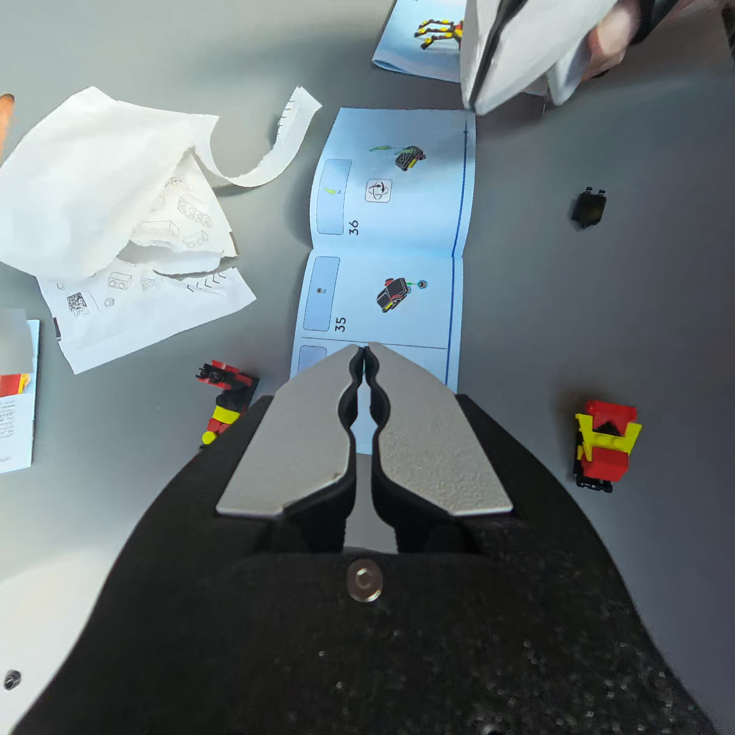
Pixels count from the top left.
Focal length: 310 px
How far does the camera sit from the blue instruction booklet at [389, 238]?
a) 5 inches b) 14 inches c) 8 inches
Answer: c
Would you say the point at [410, 334] sits under 5 inches away from the camera?
a) Yes b) No
Answer: b
How far off is the point at [56, 519] from whoever took this picture?
a) 3 inches b) 5 inches c) 8 inches
Answer: c
Is the point at [589, 393] at less than 3 inches from the camera?
a) Yes b) No
Answer: b
How far away from the viewer does the point at [379, 260] sit?
a) 15 inches b) 8 inches
Answer: b
